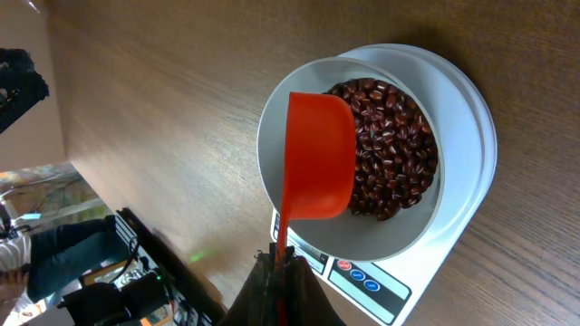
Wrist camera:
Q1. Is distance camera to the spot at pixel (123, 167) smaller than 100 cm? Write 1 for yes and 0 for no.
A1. 1

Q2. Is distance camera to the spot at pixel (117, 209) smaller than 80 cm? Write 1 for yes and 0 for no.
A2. 1

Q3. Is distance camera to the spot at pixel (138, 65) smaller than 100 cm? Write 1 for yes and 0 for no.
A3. 1

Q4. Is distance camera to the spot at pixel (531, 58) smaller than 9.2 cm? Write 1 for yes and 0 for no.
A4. 0

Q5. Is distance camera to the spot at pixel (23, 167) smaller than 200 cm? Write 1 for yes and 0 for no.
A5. 1

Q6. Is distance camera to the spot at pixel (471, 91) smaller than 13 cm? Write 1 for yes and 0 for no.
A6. 0

